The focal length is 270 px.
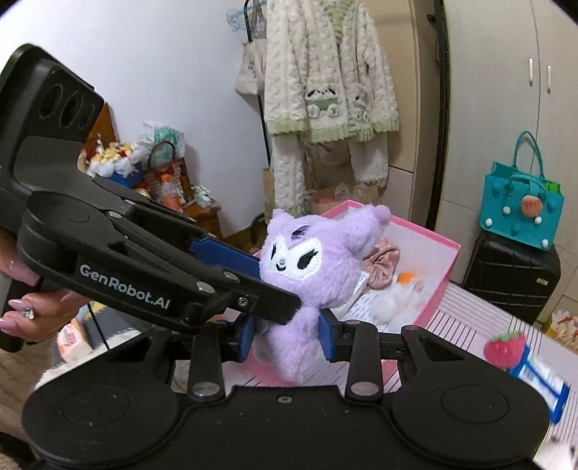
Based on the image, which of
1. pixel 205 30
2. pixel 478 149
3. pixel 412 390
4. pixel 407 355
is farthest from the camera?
pixel 205 30

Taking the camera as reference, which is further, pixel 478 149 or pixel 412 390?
pixel 478 149

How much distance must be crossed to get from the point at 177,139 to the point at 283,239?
46.03 inches

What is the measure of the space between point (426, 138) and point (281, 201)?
731 mm

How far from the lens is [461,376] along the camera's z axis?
52mm

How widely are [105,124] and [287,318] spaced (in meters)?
1.25

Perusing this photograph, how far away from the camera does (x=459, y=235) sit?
96.5 centimetres

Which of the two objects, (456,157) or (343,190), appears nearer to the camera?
(456,157)

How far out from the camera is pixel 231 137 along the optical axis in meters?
1.36

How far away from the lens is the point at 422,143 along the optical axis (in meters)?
1.03

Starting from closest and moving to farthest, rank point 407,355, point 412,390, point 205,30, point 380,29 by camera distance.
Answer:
point 412,390 → point 407,355 → point 380,29 → point 205,30

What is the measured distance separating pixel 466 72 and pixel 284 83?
65.0 centimetres

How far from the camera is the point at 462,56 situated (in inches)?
23.32

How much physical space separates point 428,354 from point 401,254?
0.35 meters

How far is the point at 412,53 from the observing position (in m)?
0.79

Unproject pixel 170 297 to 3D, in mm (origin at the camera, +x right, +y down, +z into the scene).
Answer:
(-38, 15, 83)

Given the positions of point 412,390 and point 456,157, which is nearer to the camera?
point 412,390

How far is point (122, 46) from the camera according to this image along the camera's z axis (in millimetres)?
778

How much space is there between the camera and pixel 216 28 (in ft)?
3.22

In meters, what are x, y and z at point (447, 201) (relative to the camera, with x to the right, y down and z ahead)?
(0.664, -0.202, 0.938)

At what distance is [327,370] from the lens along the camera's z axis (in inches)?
12.06

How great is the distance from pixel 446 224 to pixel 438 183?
17.9 centimetres

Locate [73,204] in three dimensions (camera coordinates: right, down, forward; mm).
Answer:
(-87, -19, 86)
